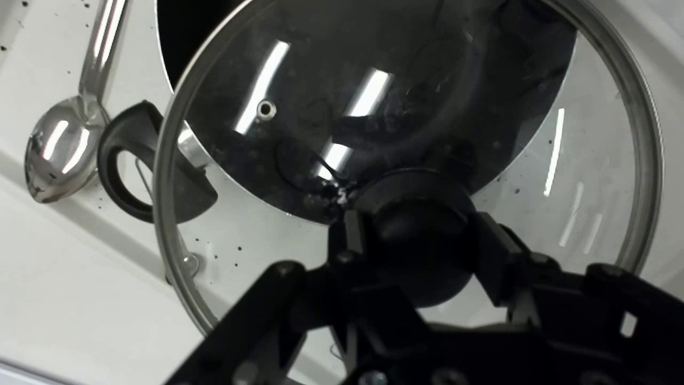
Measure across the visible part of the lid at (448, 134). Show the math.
True size ≈ 25.0 cm
Edges: (154, 176), (652, 105)
Size in pixels = √((652 - 154)² + (176 - 105)²) = 503 px
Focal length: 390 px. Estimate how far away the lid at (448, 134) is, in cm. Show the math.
Depth = focal length × true size / size in pixels = 390 × 25.0 / 503 = 19.4 cm
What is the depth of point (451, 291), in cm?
15.8
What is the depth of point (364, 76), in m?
0.199
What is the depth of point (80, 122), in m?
0.349
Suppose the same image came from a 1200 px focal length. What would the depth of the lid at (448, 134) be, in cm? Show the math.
Depth = focal length × true size / size in pixels = 1200 × 25.0 / 503 = 59.6 cm
